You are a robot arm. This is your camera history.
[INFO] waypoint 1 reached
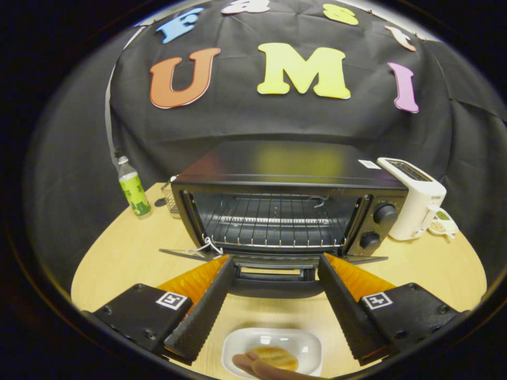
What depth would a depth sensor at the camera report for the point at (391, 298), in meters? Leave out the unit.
0.047
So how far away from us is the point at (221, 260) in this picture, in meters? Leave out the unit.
0.137
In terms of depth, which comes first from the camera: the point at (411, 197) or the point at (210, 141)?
point at (411, 197)
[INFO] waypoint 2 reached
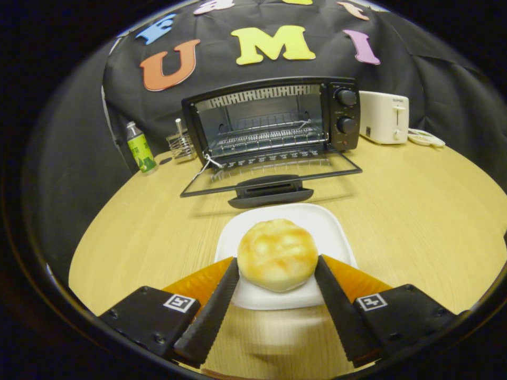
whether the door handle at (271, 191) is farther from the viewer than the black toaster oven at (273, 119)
no
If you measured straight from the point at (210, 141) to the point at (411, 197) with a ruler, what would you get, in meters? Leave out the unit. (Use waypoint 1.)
0.596
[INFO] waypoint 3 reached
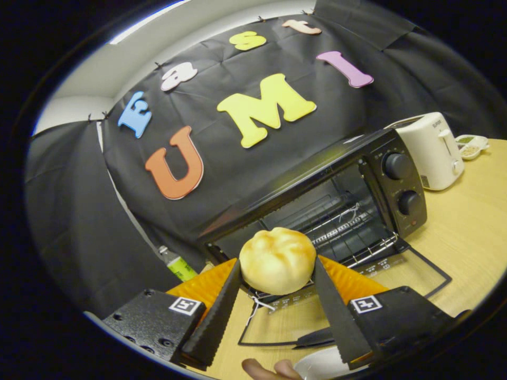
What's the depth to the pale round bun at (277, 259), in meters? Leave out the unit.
0.118
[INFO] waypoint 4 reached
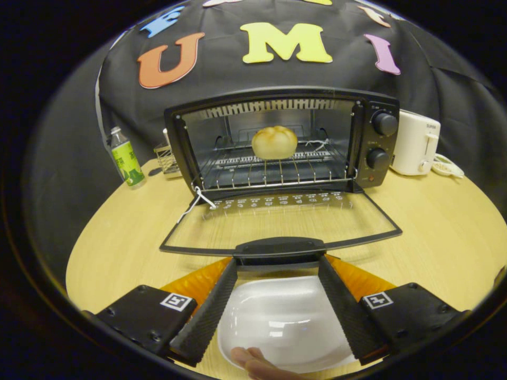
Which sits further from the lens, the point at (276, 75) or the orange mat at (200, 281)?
point at (276, 75)
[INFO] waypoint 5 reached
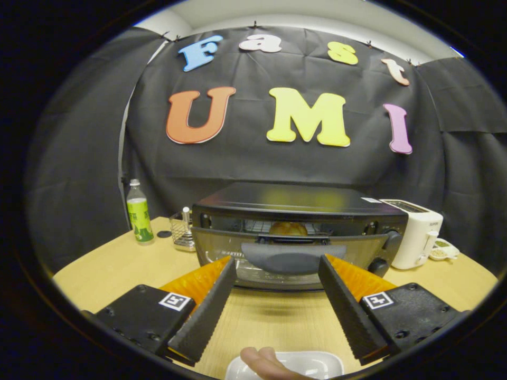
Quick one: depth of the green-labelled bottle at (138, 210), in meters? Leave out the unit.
0.378
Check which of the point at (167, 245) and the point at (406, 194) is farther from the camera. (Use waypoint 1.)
point at (167, 245)
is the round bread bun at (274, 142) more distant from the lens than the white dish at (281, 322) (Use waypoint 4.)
yes
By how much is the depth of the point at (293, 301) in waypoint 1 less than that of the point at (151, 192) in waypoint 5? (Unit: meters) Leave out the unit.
0.471
